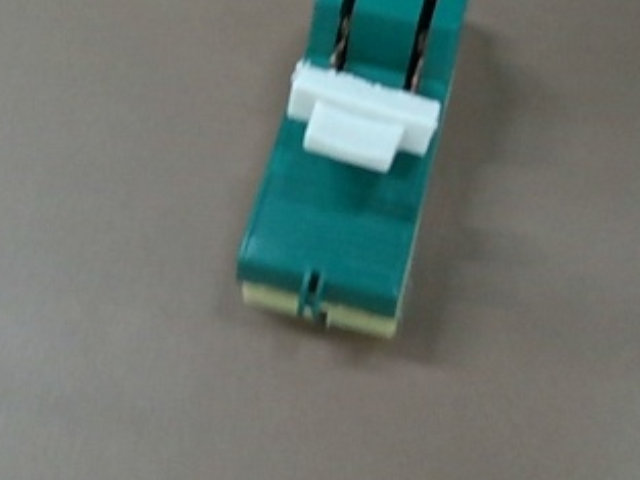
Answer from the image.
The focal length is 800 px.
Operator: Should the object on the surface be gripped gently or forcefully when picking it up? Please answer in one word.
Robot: Gently
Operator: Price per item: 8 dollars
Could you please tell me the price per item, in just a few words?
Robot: 8 dollars
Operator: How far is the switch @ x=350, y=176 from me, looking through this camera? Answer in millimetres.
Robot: 212
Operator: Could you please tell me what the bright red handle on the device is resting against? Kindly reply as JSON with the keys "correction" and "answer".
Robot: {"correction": "The handle is white, not bright red.", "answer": "It is resting against the device's main body."}
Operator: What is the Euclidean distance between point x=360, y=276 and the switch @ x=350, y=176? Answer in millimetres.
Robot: 29
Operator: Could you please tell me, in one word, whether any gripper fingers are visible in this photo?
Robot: No
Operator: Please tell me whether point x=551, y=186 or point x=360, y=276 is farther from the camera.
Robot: point x=551, y=186
